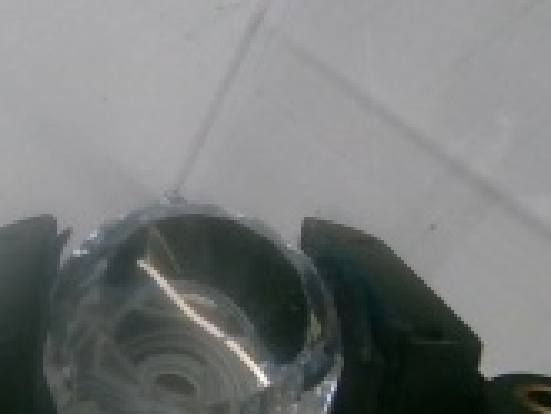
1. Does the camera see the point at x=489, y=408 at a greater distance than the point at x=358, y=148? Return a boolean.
False
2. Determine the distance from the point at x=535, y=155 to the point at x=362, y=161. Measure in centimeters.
Straight line: 5.0 centimetres.
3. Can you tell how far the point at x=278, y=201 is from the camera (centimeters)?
Approximately 19.4 centimetres.
